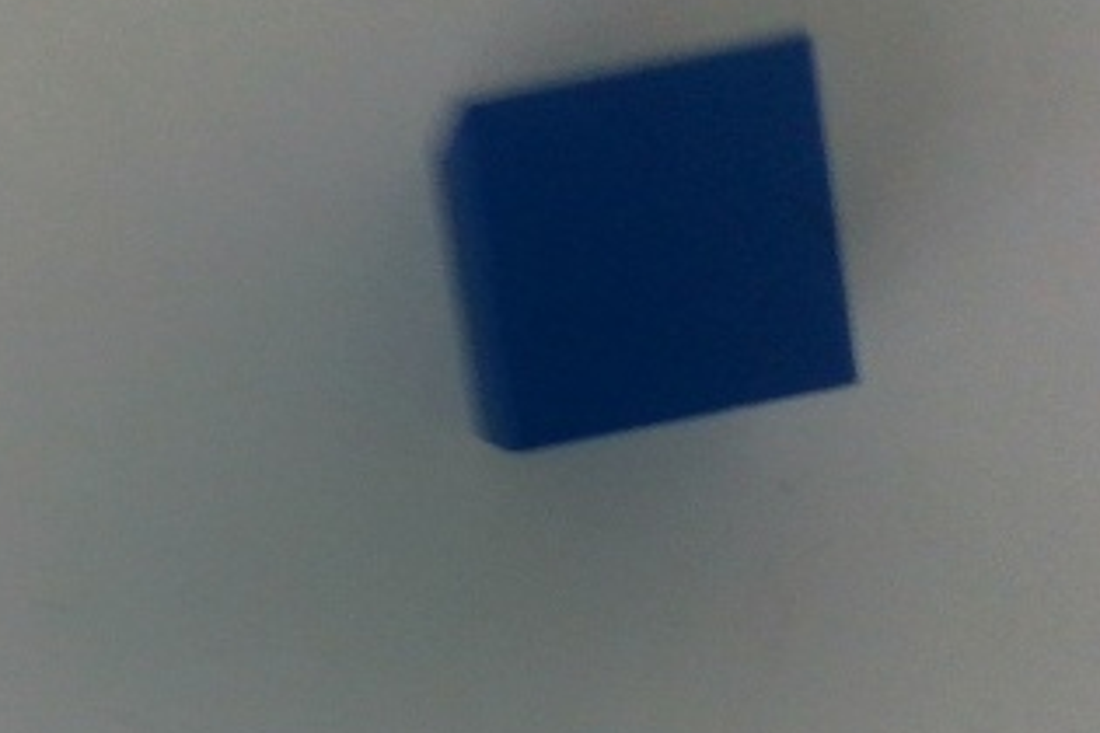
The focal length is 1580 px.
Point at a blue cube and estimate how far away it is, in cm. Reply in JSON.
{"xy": [637, 183], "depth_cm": 20.0}
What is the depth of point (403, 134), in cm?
25.5
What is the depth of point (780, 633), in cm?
27.6
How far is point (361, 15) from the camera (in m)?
0.252
